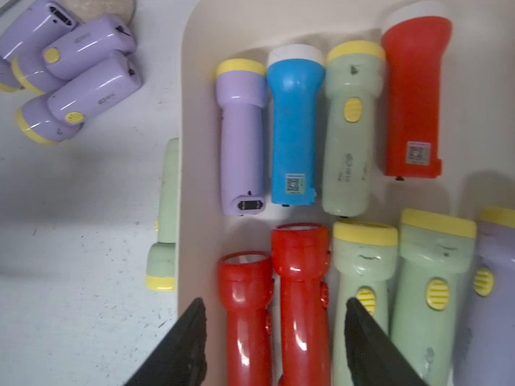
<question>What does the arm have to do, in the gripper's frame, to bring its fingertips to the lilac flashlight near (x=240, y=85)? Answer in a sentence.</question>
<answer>Head 0.031 m to the left, 0.059 m up and 0.143 m forward.</answer>
